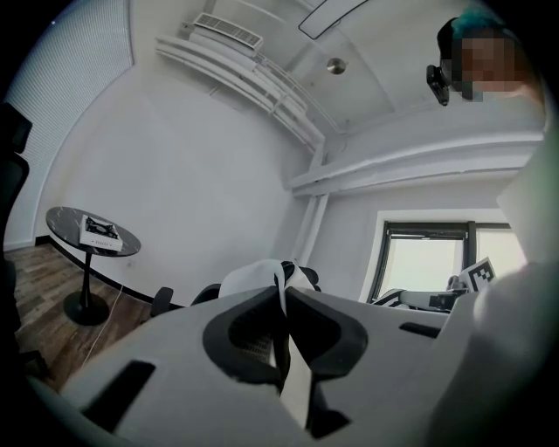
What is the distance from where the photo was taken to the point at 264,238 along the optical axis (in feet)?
5.918

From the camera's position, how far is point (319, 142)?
1.729 meters

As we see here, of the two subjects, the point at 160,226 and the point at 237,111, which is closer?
the point at 160,226

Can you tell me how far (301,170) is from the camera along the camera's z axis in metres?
2.199

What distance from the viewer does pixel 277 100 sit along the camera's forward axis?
1.415 metres

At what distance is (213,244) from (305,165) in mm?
1956

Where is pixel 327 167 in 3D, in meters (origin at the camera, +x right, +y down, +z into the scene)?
(0.501, -0.581, 1.273)

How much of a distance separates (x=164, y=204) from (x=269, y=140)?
168.7 cm

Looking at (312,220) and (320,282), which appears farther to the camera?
(312,220)

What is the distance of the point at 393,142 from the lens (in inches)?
45.48

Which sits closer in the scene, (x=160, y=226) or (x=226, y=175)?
(x=160, y=226)

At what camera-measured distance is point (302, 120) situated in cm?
154.7

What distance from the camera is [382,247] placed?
1.262 m

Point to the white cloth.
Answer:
(255, 278)

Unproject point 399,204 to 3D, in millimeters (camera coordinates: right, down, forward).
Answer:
(1220, -183, 1068)

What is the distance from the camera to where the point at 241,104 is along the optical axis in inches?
62.41

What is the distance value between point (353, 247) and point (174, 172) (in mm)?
2122

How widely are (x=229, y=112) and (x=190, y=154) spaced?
0.870 meters
